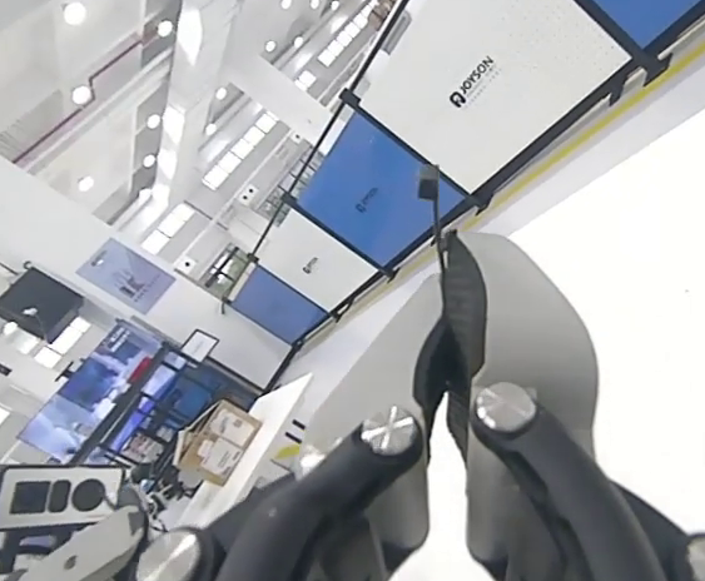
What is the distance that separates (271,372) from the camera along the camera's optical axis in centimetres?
596.6

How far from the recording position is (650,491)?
258mm

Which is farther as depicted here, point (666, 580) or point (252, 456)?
point (252, 456)

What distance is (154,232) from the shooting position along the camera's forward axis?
273.01 inches

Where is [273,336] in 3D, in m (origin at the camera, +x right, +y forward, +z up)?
(-0.686, 6.096, -0.467)

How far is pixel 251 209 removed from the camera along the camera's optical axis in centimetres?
682.3

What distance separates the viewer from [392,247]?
4.135 meters

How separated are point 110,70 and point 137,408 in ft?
15.298

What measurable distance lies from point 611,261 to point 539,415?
396 mm

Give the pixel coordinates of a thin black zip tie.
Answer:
(431, 188)

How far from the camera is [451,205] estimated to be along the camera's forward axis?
137.17 inches

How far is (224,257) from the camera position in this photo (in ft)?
22.195

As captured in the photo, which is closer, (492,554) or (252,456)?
(492,554)

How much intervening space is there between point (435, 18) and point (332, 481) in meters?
2.868

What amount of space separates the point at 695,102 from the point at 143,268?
5158 mm

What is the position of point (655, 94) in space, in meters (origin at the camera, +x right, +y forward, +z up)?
(1.233, 2.053, 0.786)

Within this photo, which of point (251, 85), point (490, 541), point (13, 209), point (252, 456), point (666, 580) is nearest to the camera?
point (666, 580)

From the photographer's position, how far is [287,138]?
6787 millimetres
